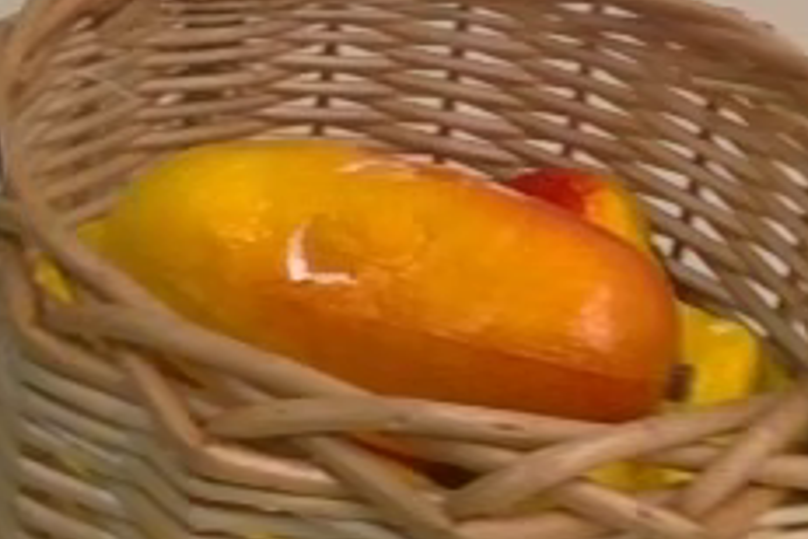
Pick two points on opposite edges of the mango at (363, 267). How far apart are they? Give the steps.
Physical size ≈ 10.8 cm
Edges: (119, 201), (672, 352)
Apparent size = sqrt((672 - 119)^2 + (352 - 201)^2) = 573 px
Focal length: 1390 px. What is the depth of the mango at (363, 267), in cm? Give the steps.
Distance from the camera = focal length * physical size / apparent size = 1390 * 10.8 / 573 = 26.2 cm
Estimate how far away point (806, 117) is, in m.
0.33
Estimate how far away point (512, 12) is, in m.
0.36
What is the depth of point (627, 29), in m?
0.36
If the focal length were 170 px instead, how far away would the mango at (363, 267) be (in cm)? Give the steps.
Distance from the camera = focal length * physical size / apparent size = 170 * 10.8 / 573 = 3.2 cm
